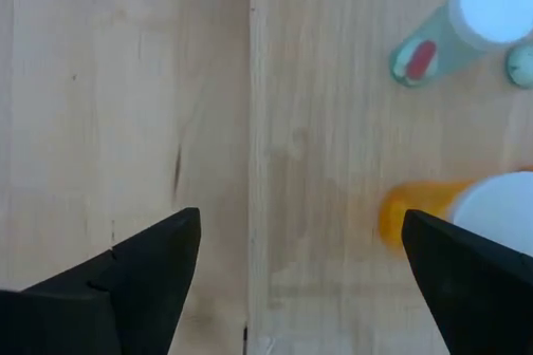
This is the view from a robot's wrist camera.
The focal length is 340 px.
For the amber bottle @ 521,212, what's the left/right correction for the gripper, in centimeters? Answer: right by 6.1 centimeters
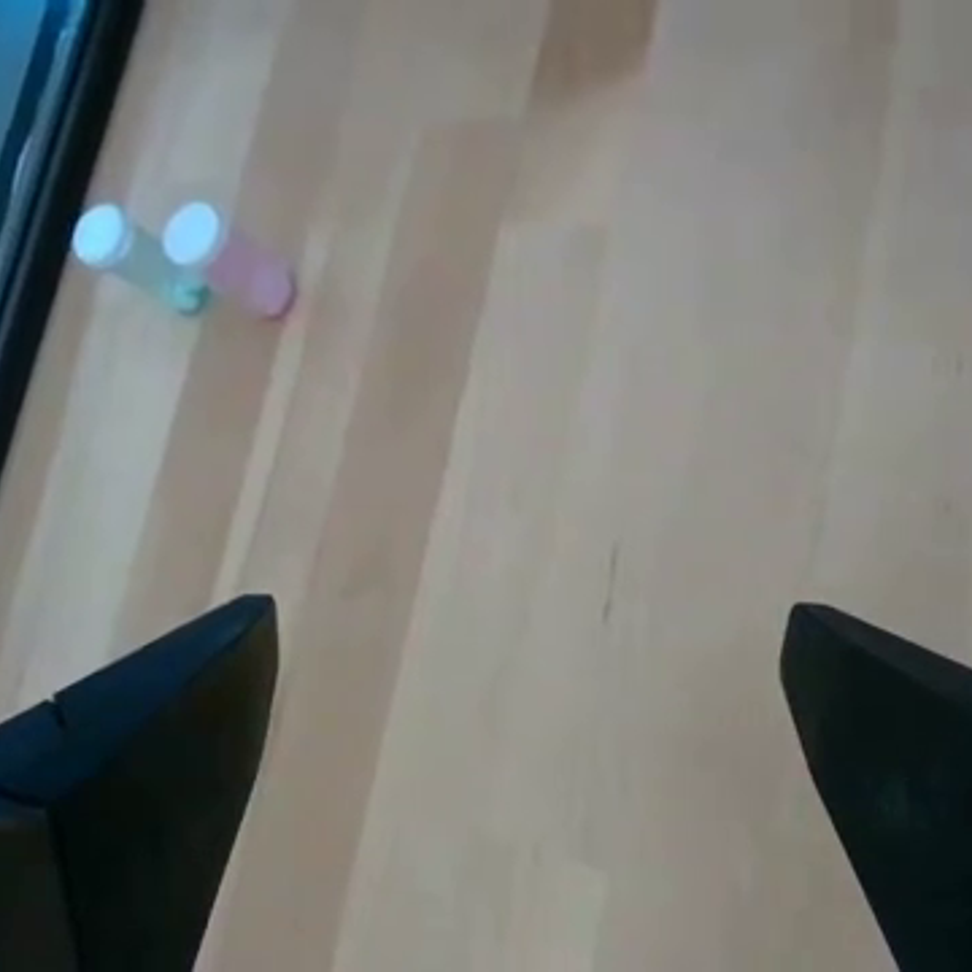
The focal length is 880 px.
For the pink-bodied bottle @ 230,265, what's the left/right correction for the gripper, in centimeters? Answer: left by 10.2 centimeters
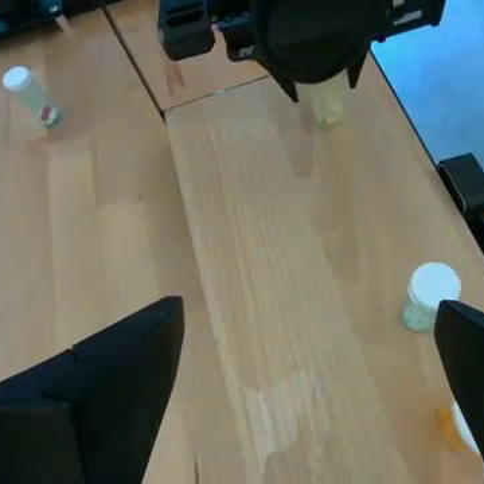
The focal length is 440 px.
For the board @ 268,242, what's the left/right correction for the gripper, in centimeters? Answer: left by 1.3 centimeters
